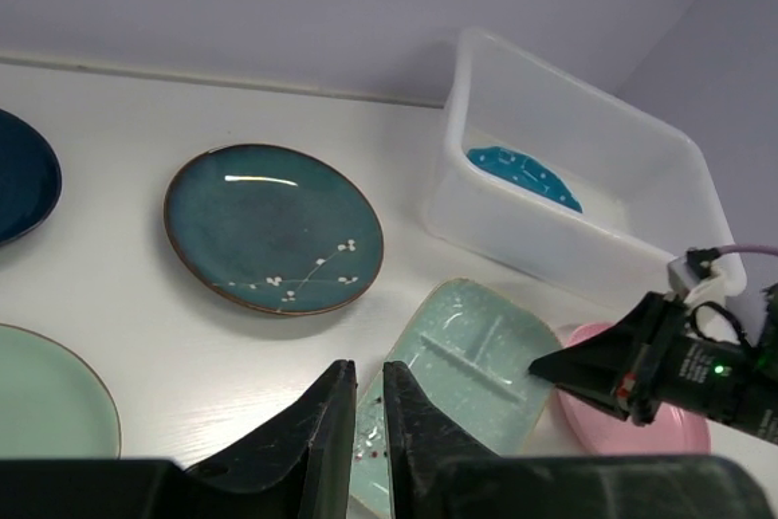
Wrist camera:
From the wrist camera, does the pale green round plate at pixel (30, 401) show up left or right of the gripper?
=> Left.
How far forward until the jaws are level with the pale green round plate at pixel (30, 401), in centimeters?
=> Roughly 9.9 cm.
